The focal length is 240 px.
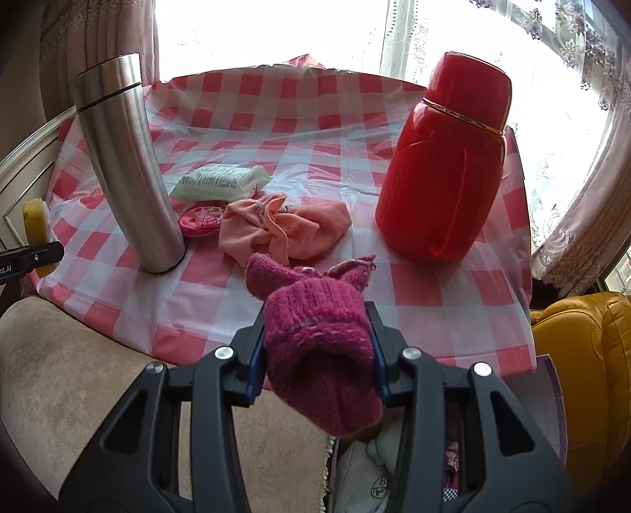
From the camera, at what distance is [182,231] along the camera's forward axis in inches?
9.93

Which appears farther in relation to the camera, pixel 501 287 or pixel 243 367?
pixel 501 287

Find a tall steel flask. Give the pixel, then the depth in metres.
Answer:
[126,165], 0.142 metres

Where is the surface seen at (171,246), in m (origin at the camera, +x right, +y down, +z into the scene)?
(-0.156, 0.000, 0.224)

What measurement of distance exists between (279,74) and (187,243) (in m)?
0.48

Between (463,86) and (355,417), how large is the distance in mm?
255

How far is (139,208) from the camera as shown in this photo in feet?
0.56

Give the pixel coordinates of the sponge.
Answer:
(37, 225)

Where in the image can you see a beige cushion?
(71, 375)

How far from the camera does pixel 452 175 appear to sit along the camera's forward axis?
18.3 cm

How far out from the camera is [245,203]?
244 millimetres

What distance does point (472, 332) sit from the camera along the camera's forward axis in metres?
0.20

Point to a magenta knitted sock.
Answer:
(319, 336)

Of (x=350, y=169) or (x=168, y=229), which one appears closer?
(x=168, y=229)

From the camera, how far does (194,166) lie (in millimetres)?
407

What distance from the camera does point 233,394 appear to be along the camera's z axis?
0.07 metres

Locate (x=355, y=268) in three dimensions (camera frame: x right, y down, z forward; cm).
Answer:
(1.9, 1.2, 12.5)

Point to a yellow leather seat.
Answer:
[583, 336]

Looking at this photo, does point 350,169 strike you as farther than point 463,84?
Yes

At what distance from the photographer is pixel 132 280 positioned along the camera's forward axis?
8.49 inches

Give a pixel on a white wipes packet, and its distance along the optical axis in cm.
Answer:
[224,182], 27.5 cm

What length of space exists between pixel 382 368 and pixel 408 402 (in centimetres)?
1.6

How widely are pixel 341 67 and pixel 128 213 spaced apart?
65.4 centimetres
